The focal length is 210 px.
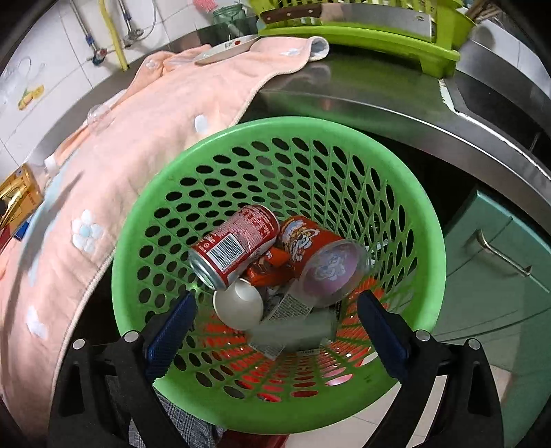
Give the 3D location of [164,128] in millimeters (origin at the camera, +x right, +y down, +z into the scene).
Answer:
(-126, -121, 195)

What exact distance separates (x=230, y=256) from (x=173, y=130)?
158 mm

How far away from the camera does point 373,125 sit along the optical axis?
0.169 meters

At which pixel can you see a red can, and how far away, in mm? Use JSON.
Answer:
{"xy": [234, 244], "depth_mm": 229}

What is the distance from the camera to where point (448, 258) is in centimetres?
23.2

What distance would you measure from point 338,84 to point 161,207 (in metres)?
0.240

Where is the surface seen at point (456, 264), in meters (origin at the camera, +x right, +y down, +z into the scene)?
(0.270, 0.044, 0.228)

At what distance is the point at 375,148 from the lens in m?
0.163

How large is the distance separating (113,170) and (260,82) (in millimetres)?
195

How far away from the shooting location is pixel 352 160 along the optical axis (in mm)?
193

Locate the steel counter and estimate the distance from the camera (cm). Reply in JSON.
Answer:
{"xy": [362, 90], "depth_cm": 17.6}

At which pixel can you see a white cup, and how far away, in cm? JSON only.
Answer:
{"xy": [238, 303], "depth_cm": 26.4}

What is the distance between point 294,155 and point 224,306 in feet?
0.694

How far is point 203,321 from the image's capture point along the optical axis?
0.235 metres

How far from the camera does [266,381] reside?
0.462ft

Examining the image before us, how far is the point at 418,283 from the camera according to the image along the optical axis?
0.365 ft

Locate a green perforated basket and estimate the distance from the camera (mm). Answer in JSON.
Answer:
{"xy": [427, 241], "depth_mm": 116}

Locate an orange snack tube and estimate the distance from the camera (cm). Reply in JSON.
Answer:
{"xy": [310, 248], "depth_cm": 22.3}

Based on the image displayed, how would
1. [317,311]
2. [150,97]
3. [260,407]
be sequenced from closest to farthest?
[260,407]
[317,311]
[150,97]

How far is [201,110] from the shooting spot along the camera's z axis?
215 mm

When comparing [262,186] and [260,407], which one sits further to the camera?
[262,186]

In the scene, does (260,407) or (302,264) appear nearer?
(260,407)
